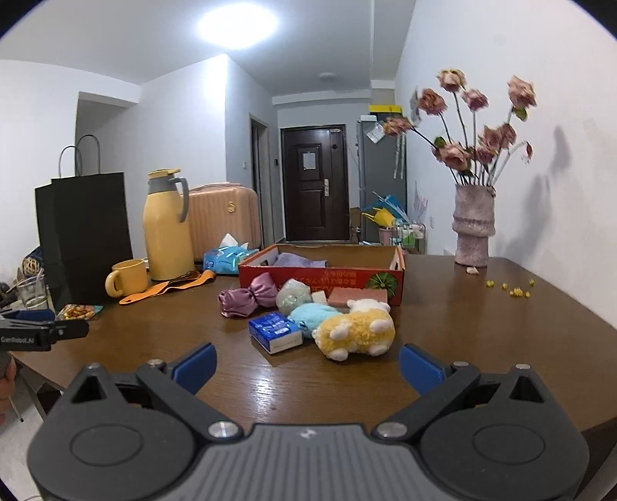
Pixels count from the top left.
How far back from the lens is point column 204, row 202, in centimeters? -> The camera is 82.6 centimeters from point column 204, row 202.
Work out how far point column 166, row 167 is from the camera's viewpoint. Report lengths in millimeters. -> It's roughly 2947 millimeters from the lens.
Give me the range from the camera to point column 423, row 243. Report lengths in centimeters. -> I'd say 219.8 centimeters.
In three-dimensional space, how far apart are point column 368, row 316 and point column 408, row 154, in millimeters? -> Around 2993 millimeters.
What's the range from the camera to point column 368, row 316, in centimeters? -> 35.5 centimeters or so.
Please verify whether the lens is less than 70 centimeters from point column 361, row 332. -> yes
